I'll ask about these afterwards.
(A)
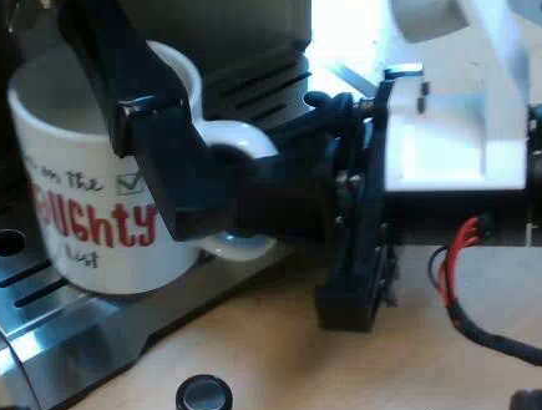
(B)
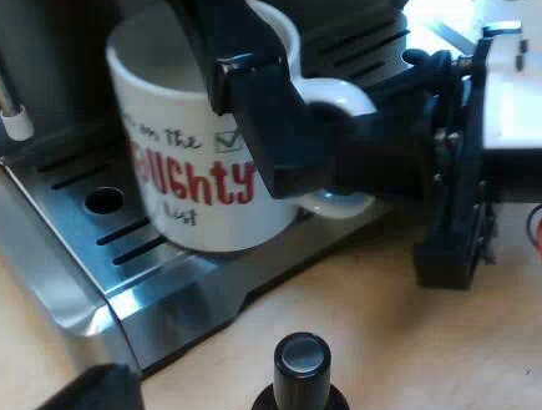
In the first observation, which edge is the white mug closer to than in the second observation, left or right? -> left
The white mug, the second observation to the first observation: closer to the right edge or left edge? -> left edge
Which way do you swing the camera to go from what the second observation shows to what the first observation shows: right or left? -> right
